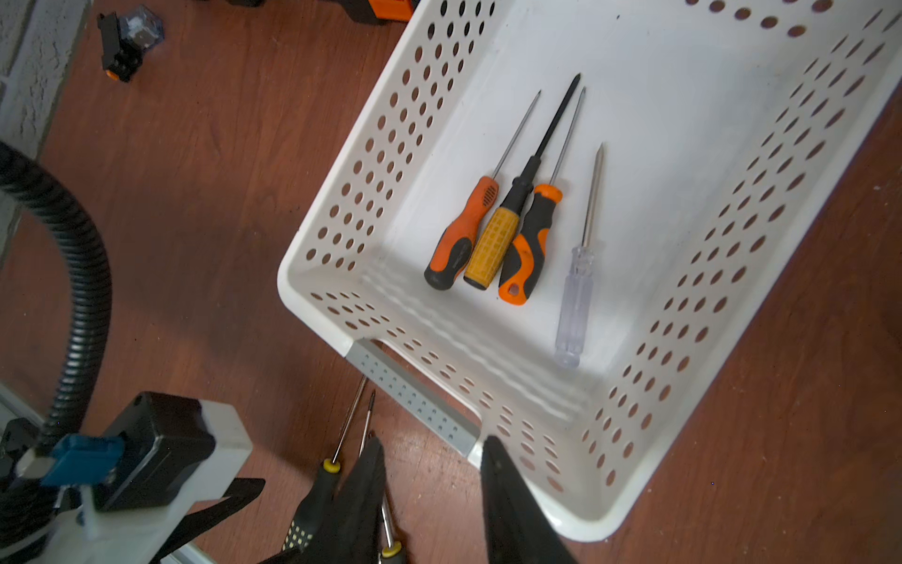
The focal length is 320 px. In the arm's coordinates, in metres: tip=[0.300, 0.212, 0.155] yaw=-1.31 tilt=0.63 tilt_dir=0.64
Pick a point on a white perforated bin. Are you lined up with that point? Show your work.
White perforated bin: pixel (371, 146)
Going straight down, the gripper lands at: (483, 370)
Gap right in the picture ≈ -0.061 m
Gap up in the picture ≈ 0.139 m
Picture right, in the arm's axes = (cos(yaw), sin(yaw)) = (cos(-1.31), sin(-1.31)) = (0.258, -0.966)
Picture up, in the arm's axes = (-sin(yaw), cos(yaw)) = (0.966, 0.258)
Move = gap right × picture right + gap up × picture up = -0.061 × (0.258, -0.966) + 0.139 × (0.966, 0.258) = (0.119, 0.095) m
New position = tip + move = (0.300, 0.212) + (0.119, 0.095) = (0.419, 0.307) m
Distance to move = √(0.119² + 0.095²) = 0.152 m
Lined up (within 0.02 m)? 0.152 ≥ 0.02, so no
